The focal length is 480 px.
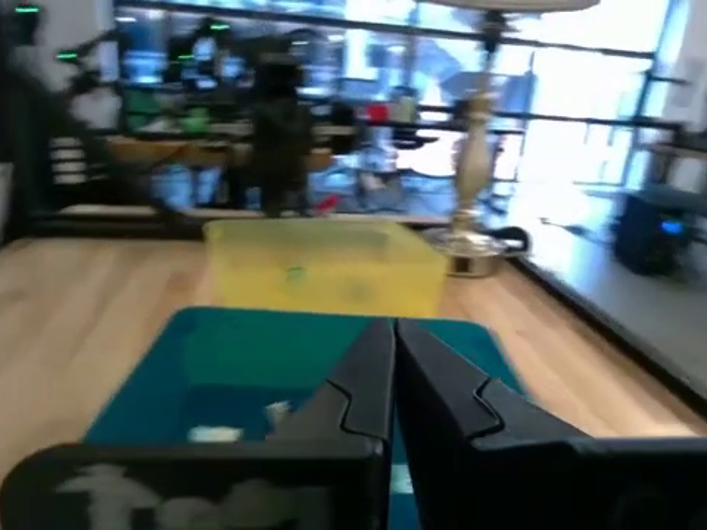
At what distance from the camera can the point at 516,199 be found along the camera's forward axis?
13.981 feet

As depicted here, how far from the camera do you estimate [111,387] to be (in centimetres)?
38.6

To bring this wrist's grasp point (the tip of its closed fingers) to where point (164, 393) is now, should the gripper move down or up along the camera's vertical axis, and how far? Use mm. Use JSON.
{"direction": "down", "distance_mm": 74}

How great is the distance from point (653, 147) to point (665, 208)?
0.696m

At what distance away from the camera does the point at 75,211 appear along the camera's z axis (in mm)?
761

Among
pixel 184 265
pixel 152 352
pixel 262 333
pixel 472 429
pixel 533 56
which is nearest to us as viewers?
pixel 472 429

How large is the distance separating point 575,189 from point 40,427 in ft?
14.990

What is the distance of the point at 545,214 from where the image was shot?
4075 millimetres

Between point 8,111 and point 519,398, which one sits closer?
point 519,398

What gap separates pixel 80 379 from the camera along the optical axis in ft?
1.290

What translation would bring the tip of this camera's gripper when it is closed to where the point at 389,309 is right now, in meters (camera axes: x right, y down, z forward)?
(0.028, 0.031, 0.421)

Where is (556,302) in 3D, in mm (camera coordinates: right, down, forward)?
(255, 47, 601)

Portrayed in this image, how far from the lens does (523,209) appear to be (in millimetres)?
4081

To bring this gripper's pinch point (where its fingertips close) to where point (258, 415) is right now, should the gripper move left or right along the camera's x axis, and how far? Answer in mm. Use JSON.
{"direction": "left", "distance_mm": 84}

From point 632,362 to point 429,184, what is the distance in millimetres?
3627

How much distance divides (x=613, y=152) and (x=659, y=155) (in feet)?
2.413

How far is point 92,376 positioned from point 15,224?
435 millimetres

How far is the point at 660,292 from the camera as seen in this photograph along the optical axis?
296.4 cm

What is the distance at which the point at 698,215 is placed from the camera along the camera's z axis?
2.872 m

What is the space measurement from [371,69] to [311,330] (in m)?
3.999

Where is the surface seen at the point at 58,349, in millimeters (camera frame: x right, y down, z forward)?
(-266, 76, 432)

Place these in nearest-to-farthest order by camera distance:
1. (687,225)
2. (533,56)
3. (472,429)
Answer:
(472,429)
(687,225)
(533,56)

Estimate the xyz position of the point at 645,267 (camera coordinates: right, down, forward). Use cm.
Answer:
(188.7, 1.4, 305.6)

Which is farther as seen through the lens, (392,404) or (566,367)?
(566,367)

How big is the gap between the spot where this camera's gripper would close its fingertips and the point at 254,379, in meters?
0.316

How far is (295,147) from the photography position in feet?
1.798
